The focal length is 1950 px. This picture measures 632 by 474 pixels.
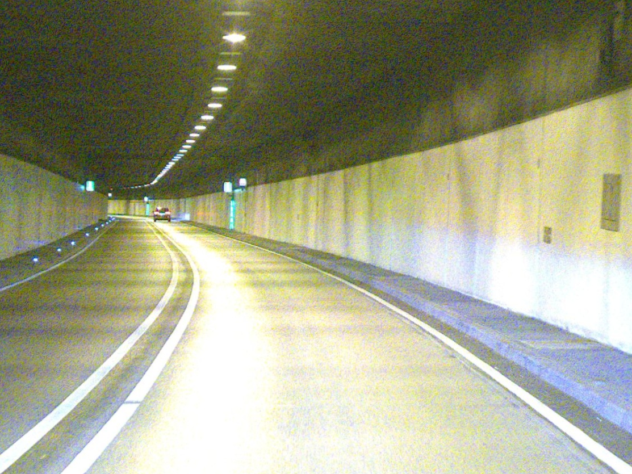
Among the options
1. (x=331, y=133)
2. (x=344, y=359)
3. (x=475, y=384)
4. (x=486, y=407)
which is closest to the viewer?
(x=486, y=407)

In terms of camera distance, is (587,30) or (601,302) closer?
(601,302)

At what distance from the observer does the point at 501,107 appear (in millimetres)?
31005

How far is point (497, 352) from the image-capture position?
21.3 metres

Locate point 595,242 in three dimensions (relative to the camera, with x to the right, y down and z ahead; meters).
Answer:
(3.16, 0.07, 21.98)

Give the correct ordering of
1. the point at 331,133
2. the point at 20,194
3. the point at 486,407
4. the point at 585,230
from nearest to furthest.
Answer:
the point at 486,407
the point at 585,230
the point at 20,194
the point at 331,133

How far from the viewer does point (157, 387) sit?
1654cm

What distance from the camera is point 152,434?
43.2ft

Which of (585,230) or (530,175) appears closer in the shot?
(585,230)

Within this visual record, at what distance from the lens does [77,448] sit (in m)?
12.3

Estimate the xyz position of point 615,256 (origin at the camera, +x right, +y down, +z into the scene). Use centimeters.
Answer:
(318, 20, 2058)

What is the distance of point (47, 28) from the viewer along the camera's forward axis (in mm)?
37426

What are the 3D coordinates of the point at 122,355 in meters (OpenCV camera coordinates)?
(-1.99, 1.21, 20.08)

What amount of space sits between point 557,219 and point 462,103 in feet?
38.2

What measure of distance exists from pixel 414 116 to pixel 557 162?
64.0 ft

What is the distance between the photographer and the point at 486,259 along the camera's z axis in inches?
1256

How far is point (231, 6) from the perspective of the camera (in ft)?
106

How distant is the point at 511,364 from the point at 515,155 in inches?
389

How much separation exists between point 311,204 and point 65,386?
61.7 metres

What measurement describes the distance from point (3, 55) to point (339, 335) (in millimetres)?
22491

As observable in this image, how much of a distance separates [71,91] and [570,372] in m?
42.4

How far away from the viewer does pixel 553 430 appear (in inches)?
537
